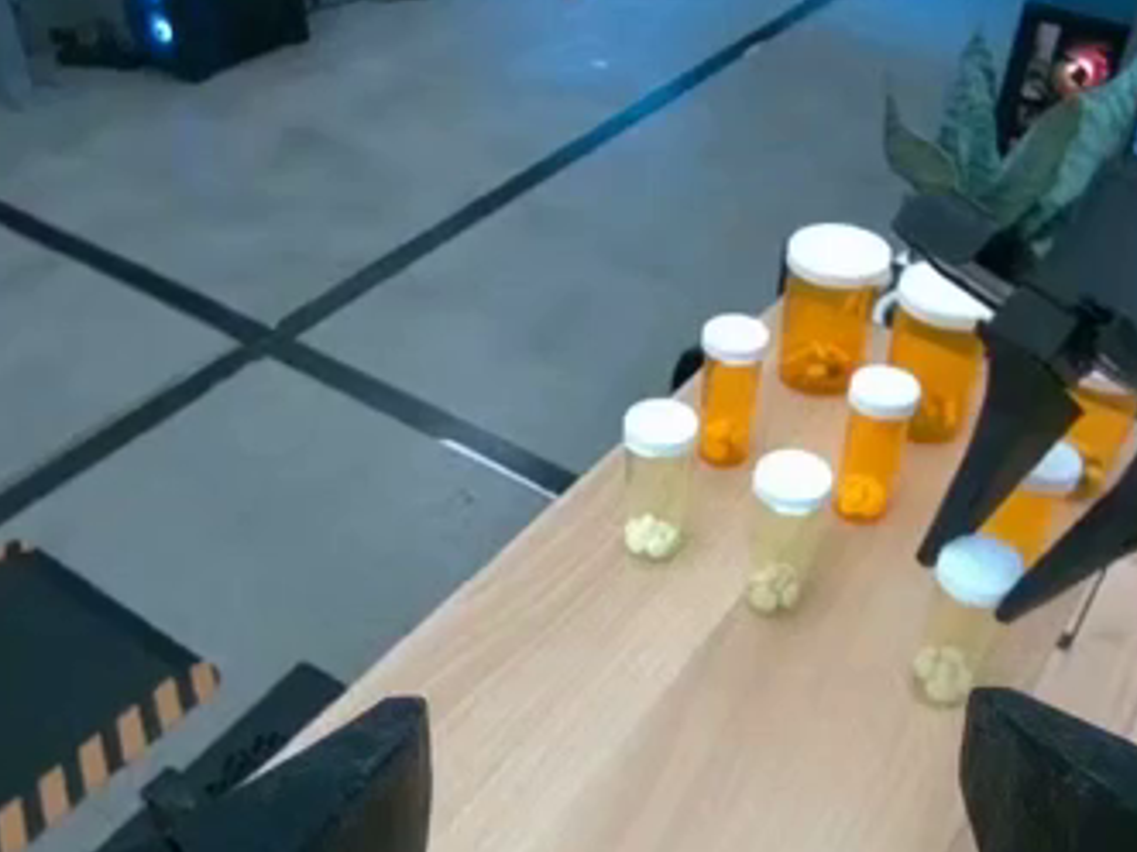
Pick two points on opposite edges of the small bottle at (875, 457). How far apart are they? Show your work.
Physical span ≈ 6.2 cm
Endpoints: (868, 518), (887, 368)
Span in the image = √((887 - 868)² + (518 - 368)²) = 151 px
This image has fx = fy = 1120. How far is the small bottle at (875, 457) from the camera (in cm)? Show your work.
Depth = focal length × physical span / span in the image = 1120 × 6.2 / 151 = 46.0 cm
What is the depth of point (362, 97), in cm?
311.6
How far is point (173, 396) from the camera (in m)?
2.11
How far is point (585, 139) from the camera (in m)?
2.97
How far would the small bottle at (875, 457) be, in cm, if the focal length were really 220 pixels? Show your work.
Depth = focal length × physical span / span in the image = 220 × 6.2 / 151 = 9.0 cm
